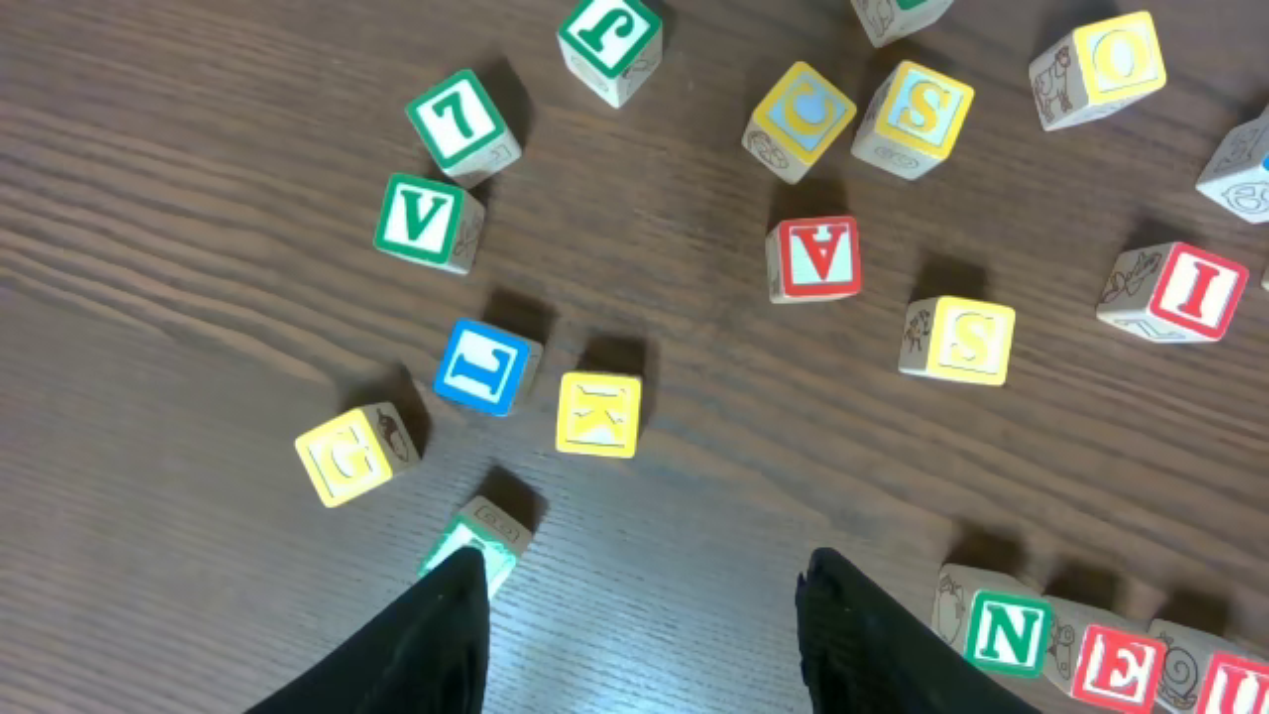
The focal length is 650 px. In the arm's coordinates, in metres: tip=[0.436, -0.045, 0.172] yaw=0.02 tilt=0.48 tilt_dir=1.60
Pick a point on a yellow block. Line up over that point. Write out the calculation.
Yellow block: at (597, 427)
Where the gripper would land: (637, 456)
Error right in the picture ≈ -0.016 m
Error up in the picture ≈ 0.010 m
Picture right, in the arm's axes = (cos(yaw), sin(yaw)) = (cos(0.02), sin(0.02)) = (1.000, 0.020)
Picture up, in the arm's axes = (-sin(yaw), cos(yaw)) = (-0.020, 1.000)
Move = error right × picture right + error up × picture up = -0.016 × (1.000, 0.020) + 0.010 × (-0.020, 1.000) = (-0.016, 0.010) m
Goal = tip + move = (0.436, -0.045) + (-0.016, 0.010) = (0.420, -0.035) m
Distance to move = √((-0.016)² + 0.010²) = 0.019 m
Lined up before moving (within 0.02 m)? 0.019 < 0.02, so yes
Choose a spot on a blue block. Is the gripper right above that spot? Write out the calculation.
Blue block: at (486, 354)
Where the gripper would land: (637, 456)
Error right in the picture ≈ -0.058 m
Error up in the picture ≈ 0.037 m
Picture right, in the arm's axes = (cos(yaw), sin(yaw)) = (cos(0.02), sin(0.02)) = (1.000, 0.020)
Picture up, in the arm's axes = (-sin(yaw), cos(yaw)) = (-0.020, 1.000)
Move = error right × picture right + error up × picture up = -0.058 × (1.000, 0.020) + 0.037 × (-0.020, 1.000) = (-0.059, 0.036) m
Goal = tip + move = (0.436, -0.045) + (-0.059, 0.036) = (0.377, -0.009) m
Distance to move = √((-0.059)² + 0.036²) = 0.069 m
Lined up (within 0.02 m)? 0.069 ≥ 0.02, so no
